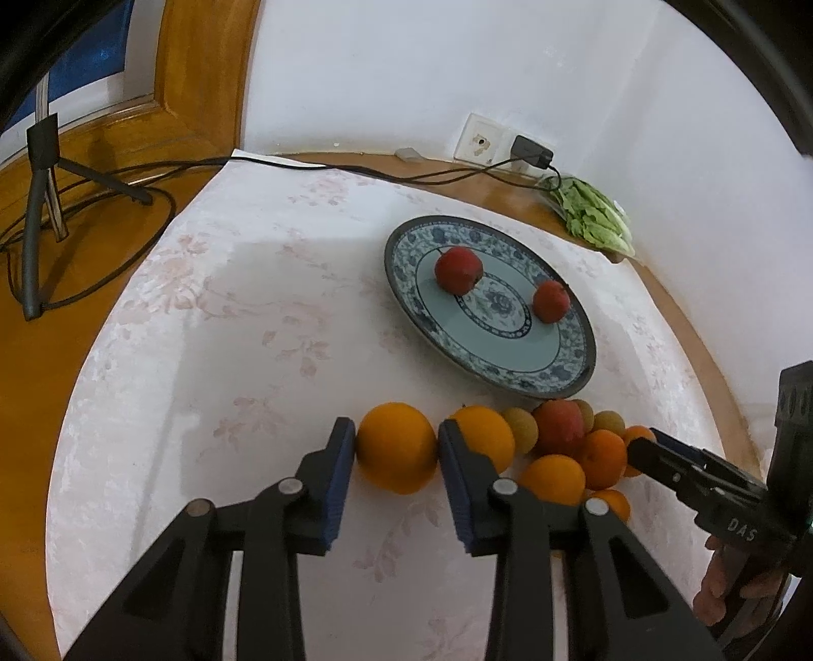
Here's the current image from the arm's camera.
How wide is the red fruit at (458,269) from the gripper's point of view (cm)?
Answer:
2.9 centimetres
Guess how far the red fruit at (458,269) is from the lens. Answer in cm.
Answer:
19.2 centimetres
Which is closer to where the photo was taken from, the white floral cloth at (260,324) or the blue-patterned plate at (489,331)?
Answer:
the white floral cloth
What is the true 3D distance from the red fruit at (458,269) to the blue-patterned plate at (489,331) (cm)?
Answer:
4.6 centimetres
